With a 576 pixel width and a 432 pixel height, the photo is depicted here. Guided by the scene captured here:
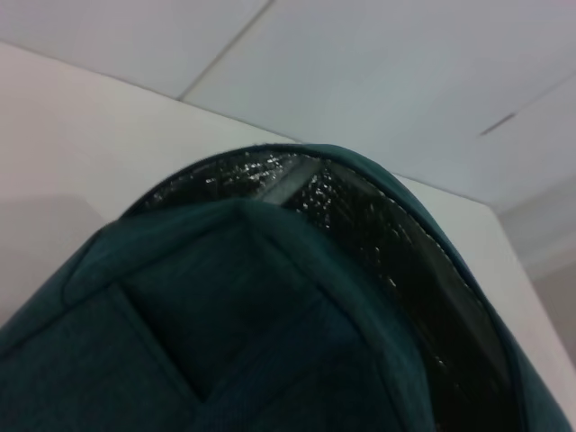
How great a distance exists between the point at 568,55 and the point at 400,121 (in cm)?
17.2

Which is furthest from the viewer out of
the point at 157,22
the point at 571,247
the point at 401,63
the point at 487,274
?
the point at 571,247

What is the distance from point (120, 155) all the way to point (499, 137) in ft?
1.559

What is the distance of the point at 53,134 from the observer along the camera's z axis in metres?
0.354

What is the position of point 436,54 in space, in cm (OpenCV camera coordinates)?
(13.6, -14.6, 49.0)

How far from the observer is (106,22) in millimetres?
370

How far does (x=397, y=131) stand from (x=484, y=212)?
34.0 cm

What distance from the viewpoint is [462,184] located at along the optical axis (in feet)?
2.538

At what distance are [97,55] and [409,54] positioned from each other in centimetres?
25.9

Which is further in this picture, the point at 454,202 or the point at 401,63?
the point at 454,202

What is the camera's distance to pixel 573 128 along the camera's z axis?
702 millimetres

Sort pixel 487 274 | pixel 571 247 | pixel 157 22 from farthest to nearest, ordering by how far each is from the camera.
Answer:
pixel 571 247, pixel 487 274, pixel 157 22

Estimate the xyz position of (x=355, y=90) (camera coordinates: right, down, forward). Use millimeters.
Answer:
(68, -118, 506)

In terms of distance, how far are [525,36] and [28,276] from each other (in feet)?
1.492

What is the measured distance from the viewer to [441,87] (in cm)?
53.9

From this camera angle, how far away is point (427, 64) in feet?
1.641

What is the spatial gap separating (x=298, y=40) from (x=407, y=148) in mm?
252

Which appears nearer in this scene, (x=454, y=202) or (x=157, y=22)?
(x=157, y=22)

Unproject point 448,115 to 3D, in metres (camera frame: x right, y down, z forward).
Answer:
(0.178, -0.111, 0.592)

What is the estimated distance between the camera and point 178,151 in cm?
43.3

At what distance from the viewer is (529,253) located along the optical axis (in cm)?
123.0

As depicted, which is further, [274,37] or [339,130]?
[339,130]

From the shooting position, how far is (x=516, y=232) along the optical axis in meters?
1.058
